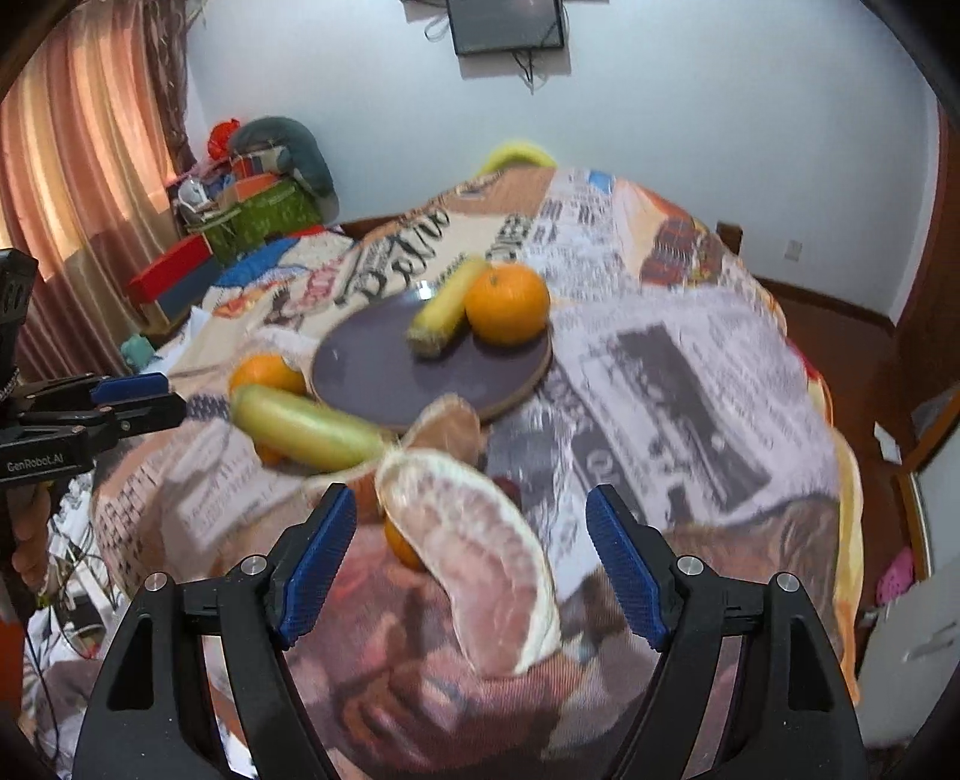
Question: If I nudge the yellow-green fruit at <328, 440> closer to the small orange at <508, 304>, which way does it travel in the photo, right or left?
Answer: Right

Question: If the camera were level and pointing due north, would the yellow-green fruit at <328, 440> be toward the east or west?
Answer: West

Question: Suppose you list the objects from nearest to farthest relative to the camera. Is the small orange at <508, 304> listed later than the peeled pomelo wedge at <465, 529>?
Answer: Yes

